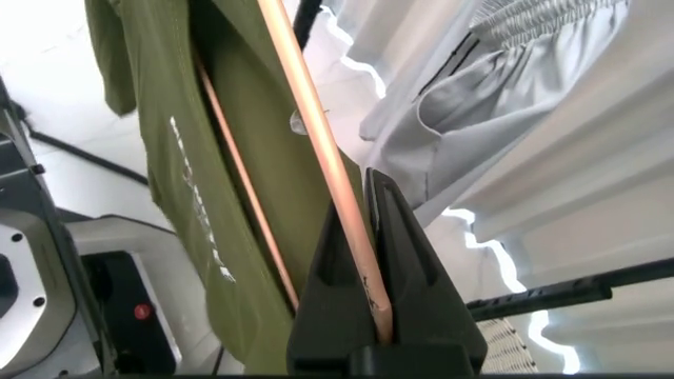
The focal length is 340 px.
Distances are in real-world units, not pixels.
Any idea how far the spot at pixel (491, 185) is from the spot at pixel (587, 81)? No need to be exact. Use a full sentence. -> The segment joining the spot at pixel (491, 185) and the spot at pixel (587, 81) has a length of 0.5m.
Estimate the camera's range to the spot at pixel (587, 81). No need to be exact. Use a full sentence. -> Along the camera's viewing axis, the spot at pixel (587, 81) is 0.9m out.
depth of the spot at pixel (491, 185)
No need to be exact. Use a full sentence. -> The camera sees the spot at pixel (491, 185) at a depth of 1.3m.
Depth to the spot at pixel (351, 57), please. No need to be exact. Tell me briefly. -> The depth of the spot at pixel (351, 57) is 1.6m.
How far is the spot at pixel (560, 193) away from the spot at pixel (449, 146)? No need to be exact. Reply in plain English. -> Straight-line distance, the spot at pixel (560, 193) to the spot at pixel (449, 146): 0.9m.
